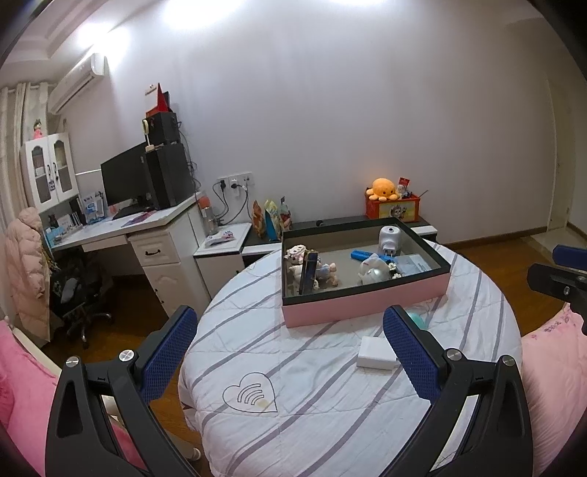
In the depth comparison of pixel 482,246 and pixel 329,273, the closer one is pixel 329,273.
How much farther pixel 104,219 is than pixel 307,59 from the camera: 0.40 m.
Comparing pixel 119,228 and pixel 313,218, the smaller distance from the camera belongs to pixel 119,228.
